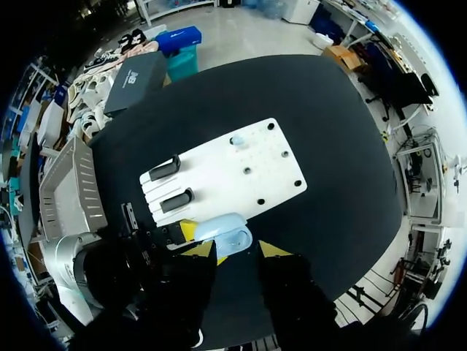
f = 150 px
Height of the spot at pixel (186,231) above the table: 0.140 m
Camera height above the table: 0.281 m
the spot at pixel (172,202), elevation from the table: 0.036 m
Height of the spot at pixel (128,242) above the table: 0.146 m
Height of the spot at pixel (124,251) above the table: 0.147 m
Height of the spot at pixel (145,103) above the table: 0.000 m
